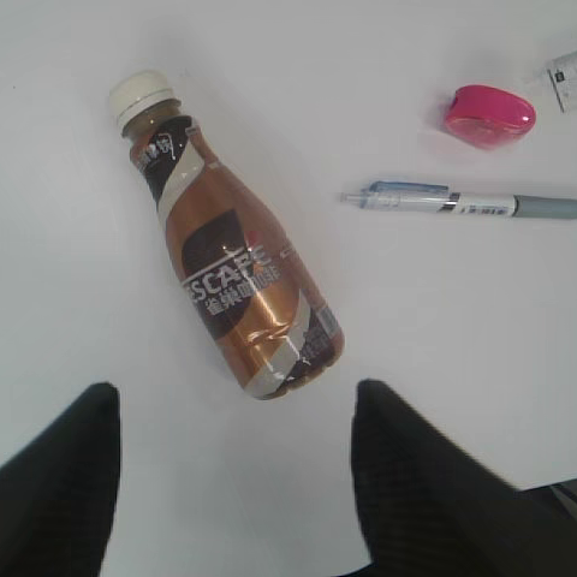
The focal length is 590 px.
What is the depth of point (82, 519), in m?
0.09
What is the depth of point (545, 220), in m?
0.33
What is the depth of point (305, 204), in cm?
32.5
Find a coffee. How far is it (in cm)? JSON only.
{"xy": [225, 290], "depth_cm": 26.8}
